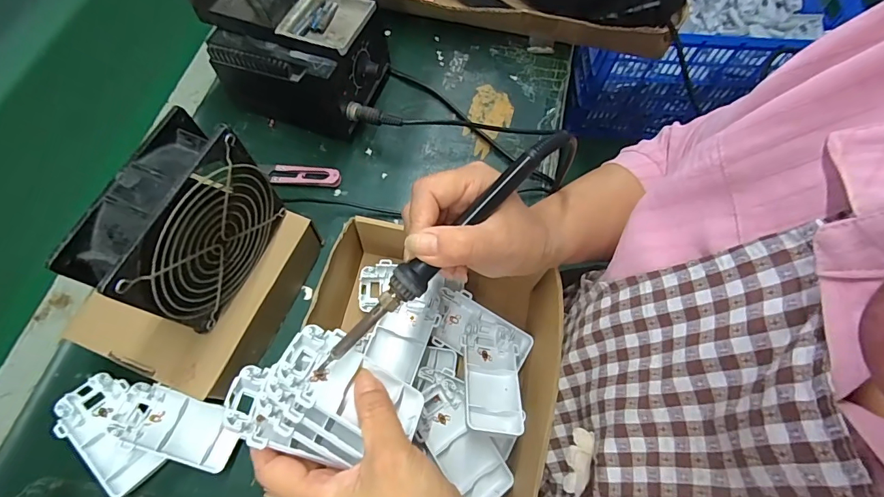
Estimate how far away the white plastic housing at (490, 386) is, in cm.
34.9
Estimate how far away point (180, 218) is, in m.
0.278
